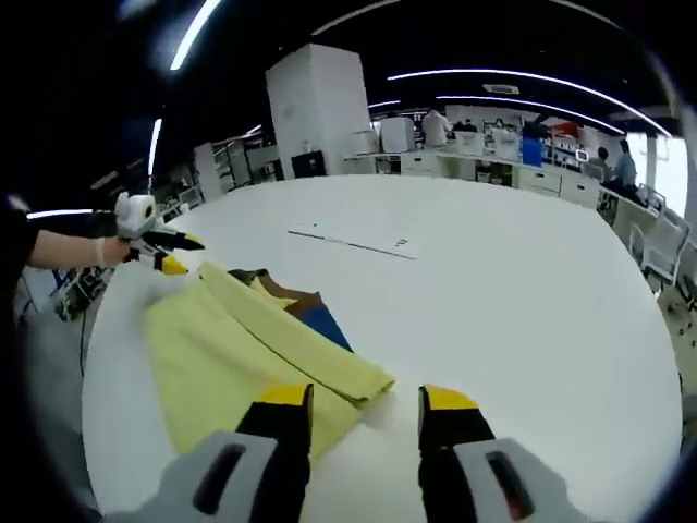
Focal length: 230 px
Of the spot at pixel [459, 371] and the spot at pixel [402, 155], the one with the larger depth is the spot at pixel [402, 155].
The nearer to the camera, of the spot at pixel [456, 275] and the spot at pixel [345, 338], is the spot at pixel [345, 338].
Between the spot at pixel [186, 328] and the spot at pixel [523, 327], the one that comes first in depth is the spot at pixel [523, 327].
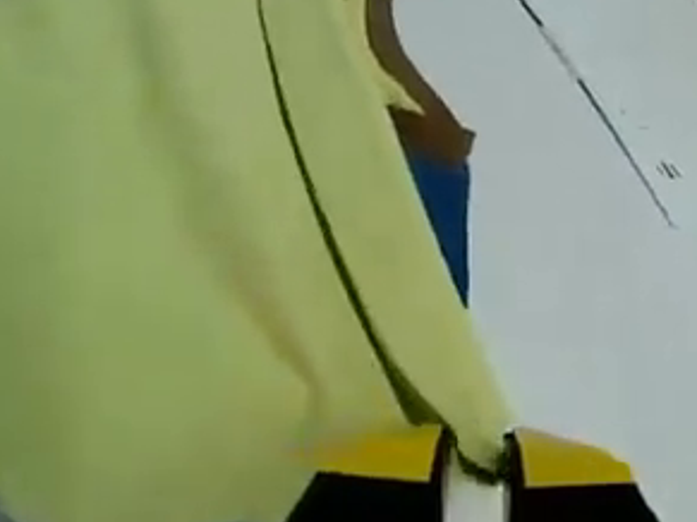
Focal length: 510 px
Of the spot at pixel [573, 161] and the spot at pixel [465, 266], the one with the larger depth is the spot at pixel [573, 161].
The nearer to the camera, of the spot at pixel [657, 15] and the spot at pixel [643, 266], is the spot at pixel [643, 266].
Between the spot at pixel [554, 465] and the spot at pixel [135, 49], the one that comes first in depth is the spot at pixel [554, 465].
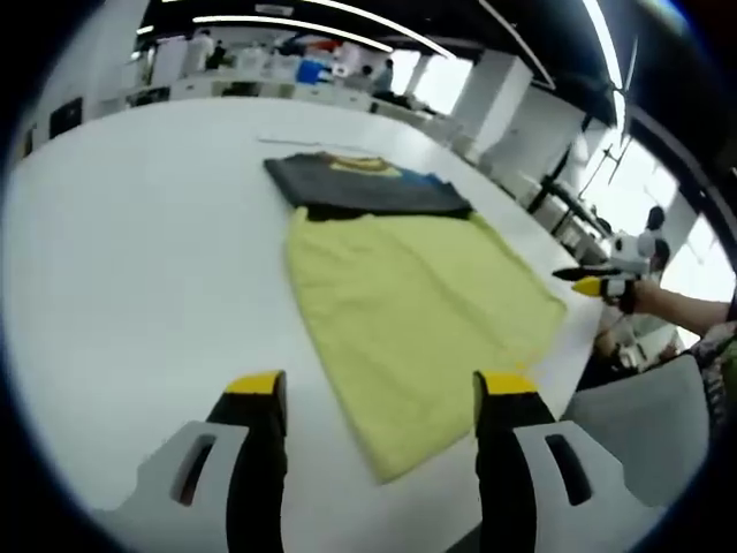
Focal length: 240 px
Of the spot at pixel [575, 383] and the spot at pixel [181, 307], the one with the larger depth is the spot at pixel [575, 383].
The nearer to the camera, of the spot at pixel [580, 216] and the spot at pixel [385, 348], is the spot at pixel [385, 348].
Between the spot at pixel [458, 462] and the spot at pixel [291, 83], the one that comes first in depth is the spot at pixel [458, 462].
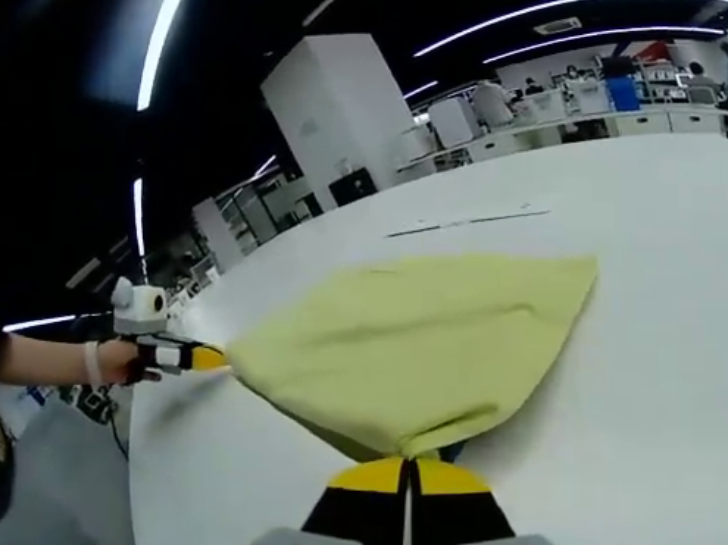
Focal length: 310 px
Of the spot at pixel [163, 273] and the spot at pixel [421, 357], the one with the larger depth is the spot at pixel [163, 273].
The nearer to the camera, of the spot at pixel [603, 163] and the spot at pixel [637, 476], is the spot at pixel [637, 476].
Between the spot at pixel [634, 238] and the spot at pixel [564, 154], the one that comes first in depth is the spot at pixel [634, 238].
